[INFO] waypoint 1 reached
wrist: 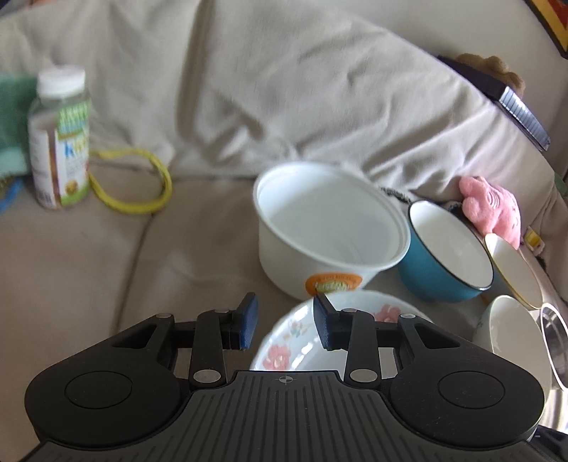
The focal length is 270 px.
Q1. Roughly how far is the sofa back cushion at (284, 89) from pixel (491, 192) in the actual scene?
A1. 19.0 in

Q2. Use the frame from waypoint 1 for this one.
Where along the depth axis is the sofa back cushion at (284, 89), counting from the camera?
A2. 13.5 in

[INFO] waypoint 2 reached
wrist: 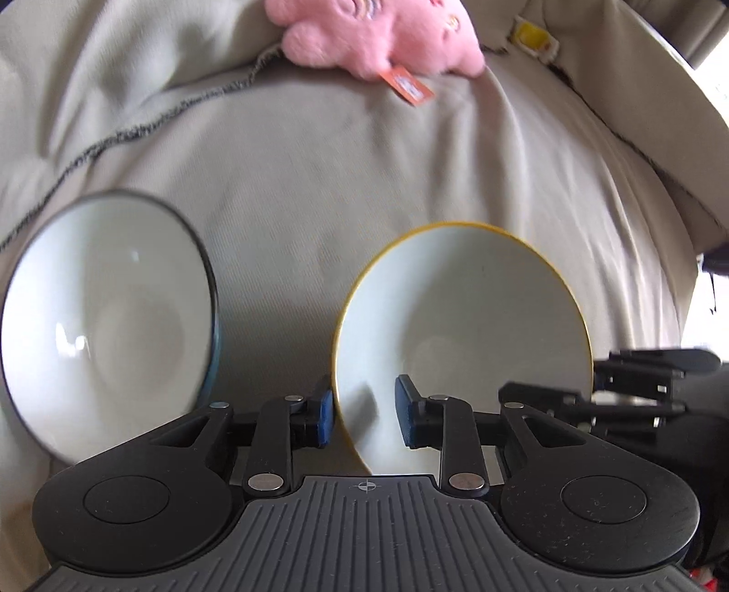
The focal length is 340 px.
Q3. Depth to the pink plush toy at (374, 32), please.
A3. 9.5 in

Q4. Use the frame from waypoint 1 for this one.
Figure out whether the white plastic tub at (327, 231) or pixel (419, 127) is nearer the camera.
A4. The white plastic tub at (327, 231)

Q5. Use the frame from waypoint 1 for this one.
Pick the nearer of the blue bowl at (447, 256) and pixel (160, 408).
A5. Pixel (160, 408)

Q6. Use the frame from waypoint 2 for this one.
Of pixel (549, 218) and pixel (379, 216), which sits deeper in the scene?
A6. Pixel (549, 218)

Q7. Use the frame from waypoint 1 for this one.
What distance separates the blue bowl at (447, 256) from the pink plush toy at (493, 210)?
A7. 11.2 in

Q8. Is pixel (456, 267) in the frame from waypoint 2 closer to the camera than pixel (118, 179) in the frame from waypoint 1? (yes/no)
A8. Yes

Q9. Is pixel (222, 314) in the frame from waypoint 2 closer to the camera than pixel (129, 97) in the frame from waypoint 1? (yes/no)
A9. Yes

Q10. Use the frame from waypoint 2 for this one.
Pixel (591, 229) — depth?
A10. 11.7 in

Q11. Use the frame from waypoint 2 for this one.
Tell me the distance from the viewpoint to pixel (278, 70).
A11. 10.7 in

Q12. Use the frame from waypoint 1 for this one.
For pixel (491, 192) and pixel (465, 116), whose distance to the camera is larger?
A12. Pixel (491, 192)

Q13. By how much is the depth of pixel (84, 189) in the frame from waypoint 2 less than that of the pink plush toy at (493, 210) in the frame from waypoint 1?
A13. 9.5 in

